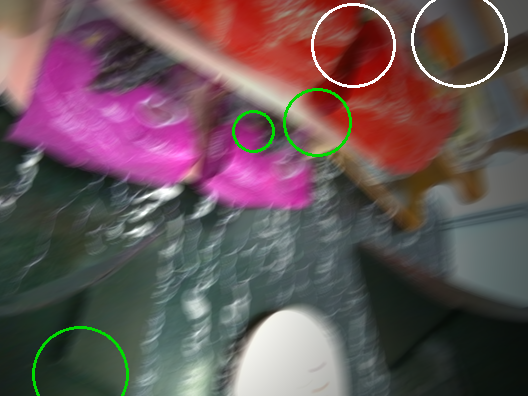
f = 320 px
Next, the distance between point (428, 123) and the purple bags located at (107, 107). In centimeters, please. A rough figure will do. 25
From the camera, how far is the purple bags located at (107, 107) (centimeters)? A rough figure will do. 24
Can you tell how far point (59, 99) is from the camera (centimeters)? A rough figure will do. 22
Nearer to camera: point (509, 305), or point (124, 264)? point (509, 305)
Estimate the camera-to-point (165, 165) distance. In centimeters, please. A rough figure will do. 27
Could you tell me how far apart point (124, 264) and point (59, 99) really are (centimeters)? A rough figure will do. 17
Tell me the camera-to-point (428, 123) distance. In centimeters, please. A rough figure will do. 25
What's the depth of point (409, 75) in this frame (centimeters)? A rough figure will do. 23
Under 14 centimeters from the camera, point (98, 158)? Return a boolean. False
